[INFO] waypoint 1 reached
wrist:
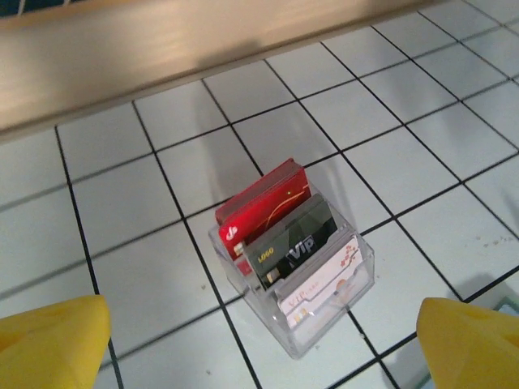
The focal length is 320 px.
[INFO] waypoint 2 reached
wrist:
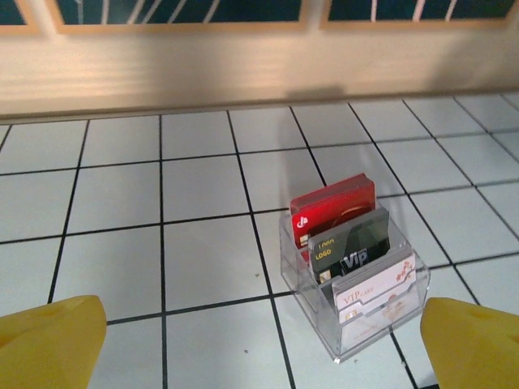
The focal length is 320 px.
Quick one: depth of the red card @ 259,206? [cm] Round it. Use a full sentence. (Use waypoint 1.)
The distance from the camera to the red card @ 259,206 is 26 cm.
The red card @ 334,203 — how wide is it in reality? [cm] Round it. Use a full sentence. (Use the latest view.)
The physical width of the red card @ 334,203 comes out to 4 cm.
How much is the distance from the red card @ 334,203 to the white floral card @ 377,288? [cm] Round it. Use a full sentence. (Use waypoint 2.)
A string stretched from the red card @ 334,203 to the white floral card @ 377,288 would measure 8 cm.
